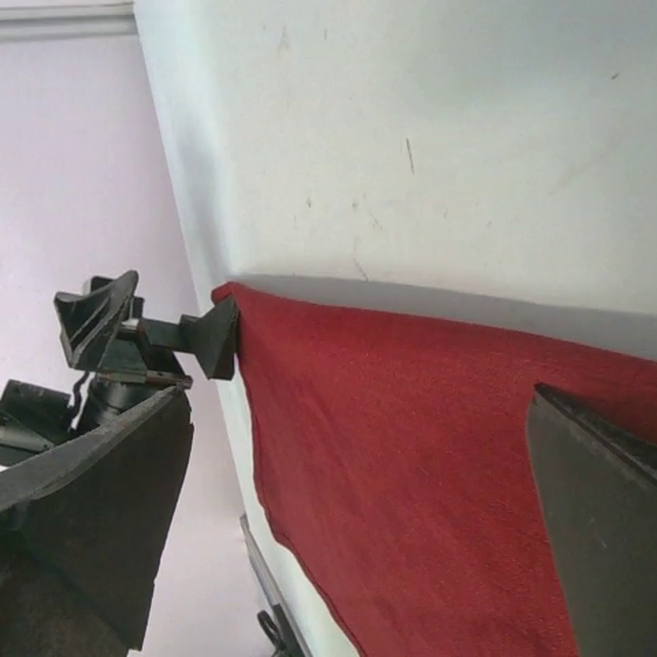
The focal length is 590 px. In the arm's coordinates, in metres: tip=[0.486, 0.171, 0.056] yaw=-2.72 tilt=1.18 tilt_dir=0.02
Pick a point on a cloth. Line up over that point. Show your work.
Cloth: pixel (390, 393)
Going straight down, the gripper lands at: (485, 362)
Error right in the picture ~ -0.055 m
Error up in the picture ~ -0.048 m
Picture right, in the arm's axes = (cos(yaw), sin(yaw)) = (cos(-2.72), sin(-2.72)) = (-0.912, -0.409)
Picture up, in the arm's axes = (-sin(yaw), cos(yaw)) = (0.409, -0.912)
Move = error right * picture right + error up * picture up = -0.055 * (-0.912, -0.409) + (-0.048) * (0.409, -0.912) = (0.031, 0.066) m
Target = tip + move = (0.486, 0.171) + (0.031, 0.066) = (0.517, 0.237) m
Distance to move = sqrt(0.031**2 + 0.066**2) = 0.073 m
Lined up already (within 0.02 m)? 0.073 >= 0.02, so no
